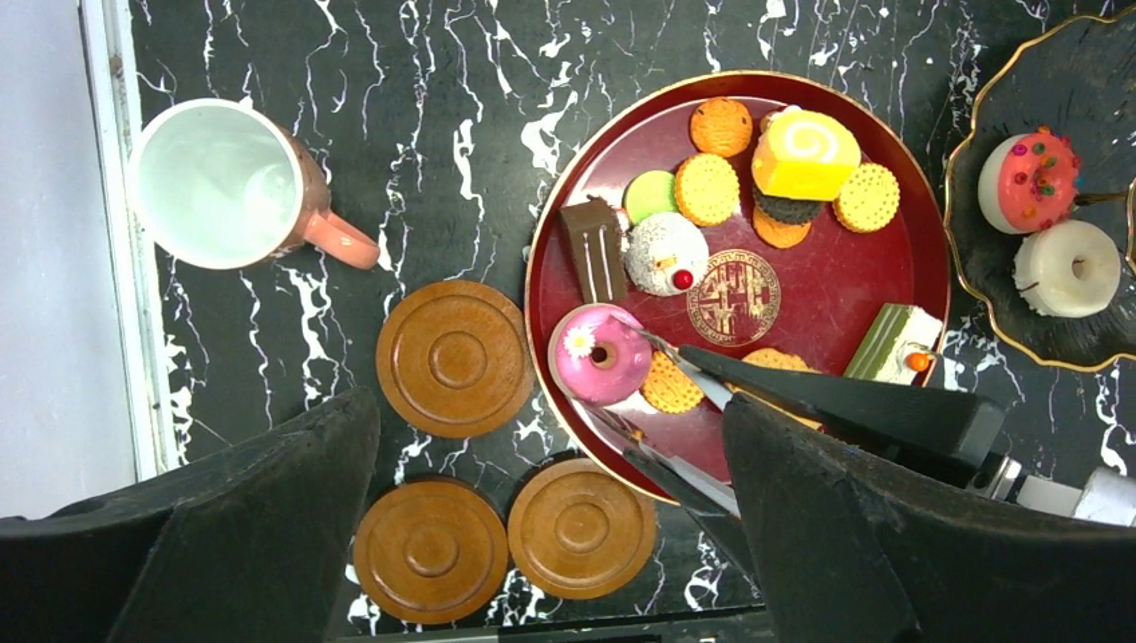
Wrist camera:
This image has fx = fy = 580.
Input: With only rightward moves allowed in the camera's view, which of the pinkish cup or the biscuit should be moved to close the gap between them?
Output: the pinkish cup
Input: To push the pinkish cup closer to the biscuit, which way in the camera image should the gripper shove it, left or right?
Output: right
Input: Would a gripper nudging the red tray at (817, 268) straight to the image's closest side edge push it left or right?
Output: right
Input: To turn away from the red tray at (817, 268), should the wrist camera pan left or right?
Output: left
